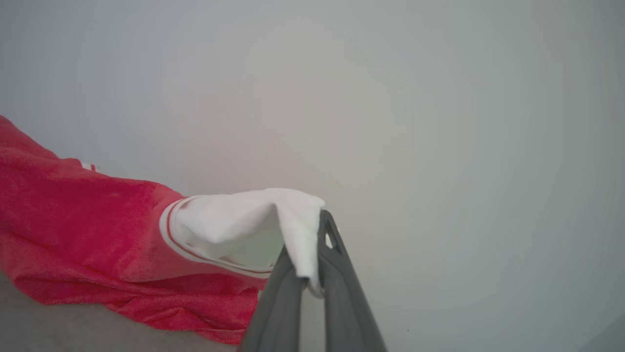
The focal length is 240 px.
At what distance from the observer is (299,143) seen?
303 millimetres

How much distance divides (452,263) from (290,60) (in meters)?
0.299

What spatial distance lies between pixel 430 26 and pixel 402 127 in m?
0.098

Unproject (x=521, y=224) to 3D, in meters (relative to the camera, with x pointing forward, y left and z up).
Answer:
(0.250, -0.222, -0.052)

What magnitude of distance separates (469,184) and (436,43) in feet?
0.482

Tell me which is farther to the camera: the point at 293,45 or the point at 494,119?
the point at 293,45

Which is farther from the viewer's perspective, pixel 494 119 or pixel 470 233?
pixel 470 233

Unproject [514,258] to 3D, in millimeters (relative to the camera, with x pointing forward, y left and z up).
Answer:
(257, -220, -91)

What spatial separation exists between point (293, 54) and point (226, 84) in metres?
0.096

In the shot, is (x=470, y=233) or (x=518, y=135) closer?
(x=518, y=135)

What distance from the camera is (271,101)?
11.74 inches

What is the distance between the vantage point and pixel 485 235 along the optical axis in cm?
26.3

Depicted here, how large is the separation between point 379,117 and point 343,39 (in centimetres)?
9.0

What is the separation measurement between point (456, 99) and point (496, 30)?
2.64 inches

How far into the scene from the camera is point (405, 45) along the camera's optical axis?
0.780 ft

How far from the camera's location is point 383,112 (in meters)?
0.263

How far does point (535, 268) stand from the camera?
0.253 metres

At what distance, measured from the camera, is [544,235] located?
0.811 feet

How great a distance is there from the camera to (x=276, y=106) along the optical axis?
0.978 ft

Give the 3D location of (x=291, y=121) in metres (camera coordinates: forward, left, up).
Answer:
(0.298, 0.025, 0.065)

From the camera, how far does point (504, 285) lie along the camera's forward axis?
260 mm
